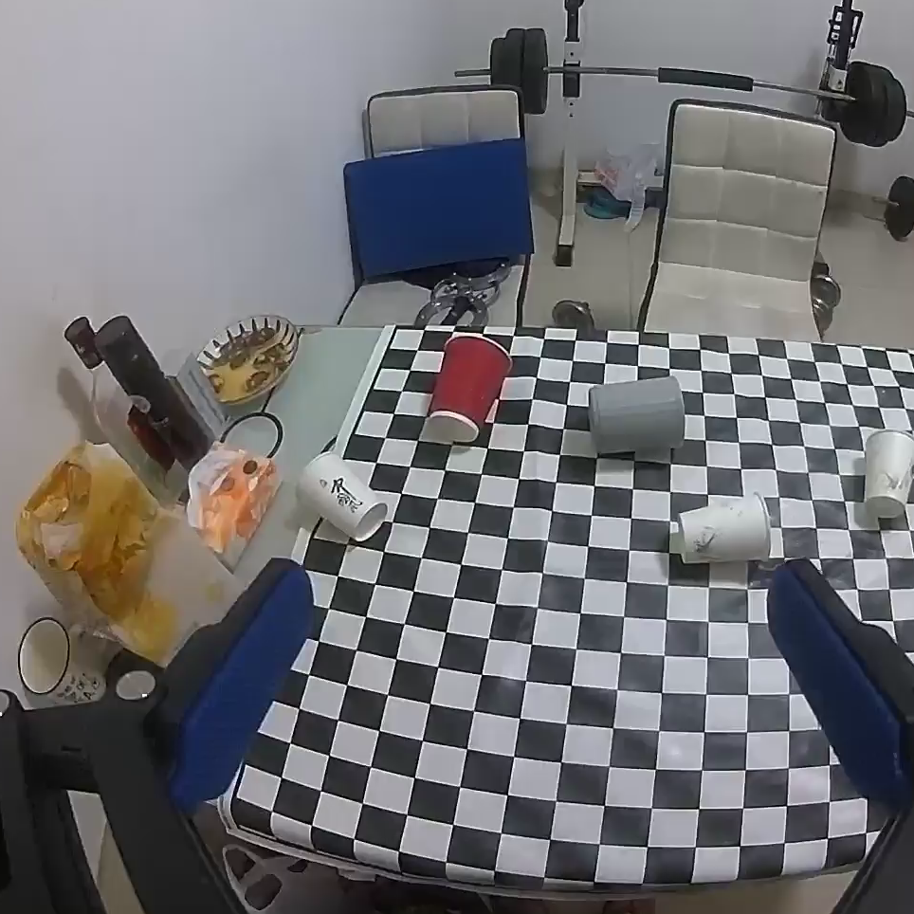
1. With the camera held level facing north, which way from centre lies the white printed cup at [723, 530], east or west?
east
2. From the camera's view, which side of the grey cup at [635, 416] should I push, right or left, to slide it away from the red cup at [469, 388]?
left
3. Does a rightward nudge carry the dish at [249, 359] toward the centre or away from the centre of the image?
toward the centre
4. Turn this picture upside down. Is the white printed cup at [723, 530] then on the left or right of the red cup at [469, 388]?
left
